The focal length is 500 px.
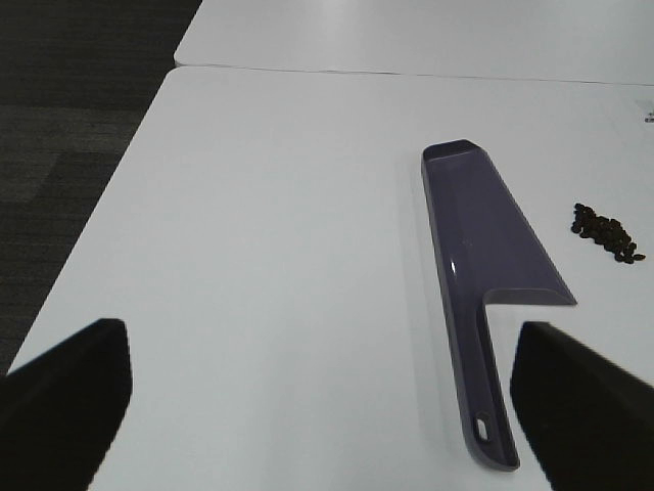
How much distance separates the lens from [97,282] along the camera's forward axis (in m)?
0.351

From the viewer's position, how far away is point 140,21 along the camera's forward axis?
1983 millimetres

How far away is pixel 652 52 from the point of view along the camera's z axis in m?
0.531

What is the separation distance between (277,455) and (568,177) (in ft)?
0.997

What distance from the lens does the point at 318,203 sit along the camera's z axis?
1.281 feet

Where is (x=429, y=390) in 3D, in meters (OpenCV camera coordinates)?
(0.062, 0.099, 0.301)

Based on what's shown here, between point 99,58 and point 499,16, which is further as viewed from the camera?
point 99,58

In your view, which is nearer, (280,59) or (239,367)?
(239,367)

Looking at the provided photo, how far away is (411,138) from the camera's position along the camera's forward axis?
44.1 centimetres

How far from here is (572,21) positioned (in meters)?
0.575

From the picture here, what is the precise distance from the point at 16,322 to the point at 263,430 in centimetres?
108.9

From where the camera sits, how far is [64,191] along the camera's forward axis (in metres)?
1.399

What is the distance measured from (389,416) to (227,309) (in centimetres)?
12.2

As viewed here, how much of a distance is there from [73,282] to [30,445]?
0.300 meters

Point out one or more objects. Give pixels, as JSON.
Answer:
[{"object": "dustpan handle", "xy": [488, 408]}]

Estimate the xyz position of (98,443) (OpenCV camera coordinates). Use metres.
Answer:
(-0.046, 0.045, 0.105)

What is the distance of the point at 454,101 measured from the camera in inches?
18.77

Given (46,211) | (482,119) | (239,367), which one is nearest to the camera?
(239,367)
